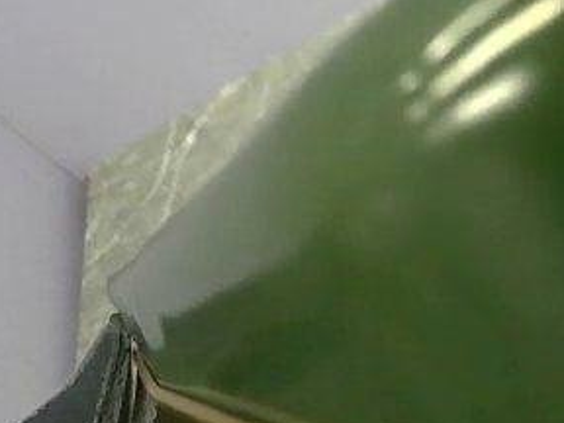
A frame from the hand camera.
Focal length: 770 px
What's the range from the camera to the spot at pixel (218, 126)? Answer in inches.
28.4 inches.
How far does the spot at pixel (422, 141) lie from the point of view of this shot? Answer in inches.
4.9 inches.
So how far is the spot at pixel (404, 198) from the spot at pixel (12, 120)? Answer in inches.
27.4 inches.
Find which of the spot at pixel (502, 120) and the spot at pixel (12, 120) lies farther from the camera.
The spot at pixel (12, 120).
Work out which of the spot at pixel (235, 112) and the spot at pixel (404, 198) is closer to the camera.
The spot at pixel (404, 198).
What's the distance from my viewpoint to the spot at pixel (431, 269)? Answer in inches.
4.5 inches.
How long would a straight line from the spot at pixel (502, 120) to the spot at pixel (218, 126) be? Answer in inches.
23.9 inches.
